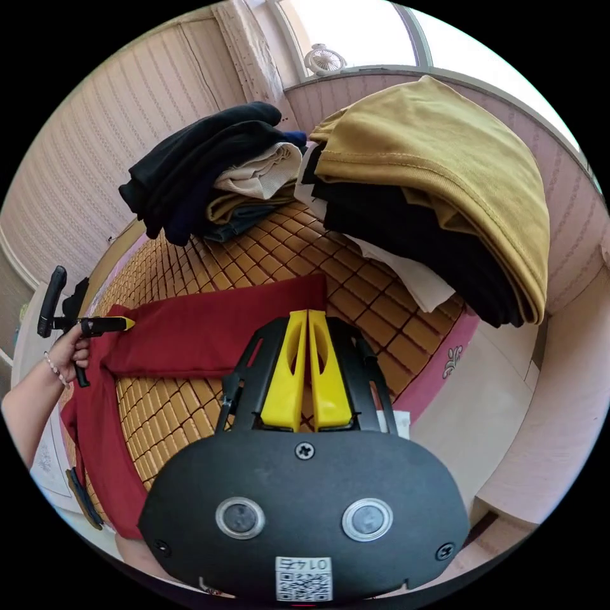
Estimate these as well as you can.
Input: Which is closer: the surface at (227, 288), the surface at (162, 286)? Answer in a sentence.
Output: Measured from the camera, the closer of the surface at (227, 288) and the surface at (162, 286) is the surface at (227, 288).
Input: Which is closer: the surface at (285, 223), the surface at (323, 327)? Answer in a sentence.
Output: Measured from the camera, the closer of the surface at (285, 223) and the surface at (323, 327) is the surface at (323, 327).
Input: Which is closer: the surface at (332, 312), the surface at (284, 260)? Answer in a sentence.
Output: Measured from the camera, the closer of the surface at (332, 312) and the surface at (284, 260) is the surface at (332, 312).
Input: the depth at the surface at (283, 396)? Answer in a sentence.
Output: From the viewpoint of this photo, the surface at (283, 396) is 6.6cm away.
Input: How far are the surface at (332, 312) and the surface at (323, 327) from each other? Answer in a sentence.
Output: The estimated distance from the surface at (323, 327) to the surface at (332, 312) is 8.8cm.
